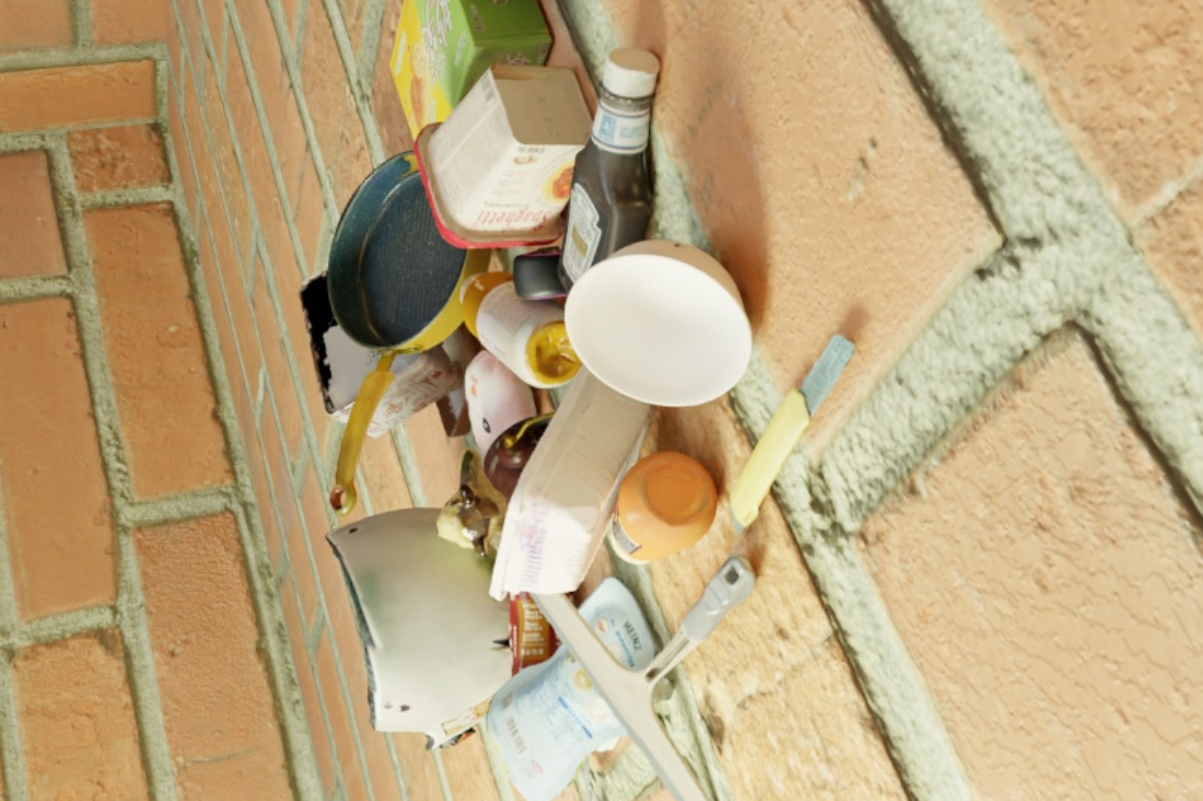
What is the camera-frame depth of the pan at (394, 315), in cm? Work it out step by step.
Opposite edges: (490, 254), (331, 504)
Actual span across the line of sight ~ 27.9 cm
Span in pixels = sqrt((490 - 331)**2 + (504 - 254)**2) = 296 px
Focal length ~ 1380 px
Distance = focal length * actual span / span in pixels = 1380 * 27.9 / 296 = 130.1 cm
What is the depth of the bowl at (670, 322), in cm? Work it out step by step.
Opposite edges: (564, 322), (749, 322)
Actual span across the line of sight ~ 11.7 cm
Span in pixels = 749 - 564 = 185 px
Distance = focal length * actual span / span in pixels = 1380 * 11.7 / 185 = 87.3 cm
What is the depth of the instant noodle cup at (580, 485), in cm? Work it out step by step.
Opposite edges: (601, 380), (507, 598)
Actual span across the line of sight ~ 17.1 cm
Span in pixels = sqrt((601 - 507)**2 + (598 - 380)**2) = 237 px
Distance = focal length * actual span / span in pixels = 1380 * 17.1 / 237 = 99.6 cm
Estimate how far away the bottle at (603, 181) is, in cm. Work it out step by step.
Opposite edges: (614, 49), (579, 279)
Actual span across the line of sight ~ 16.4 cm
Span in pixels = sqrt((614 - 579)**2 + (279 - 49)**2) = 233 px
Distance = focal length * actual span / span in pixels = 1380 * 16.4 / 233 = 97.1 cm
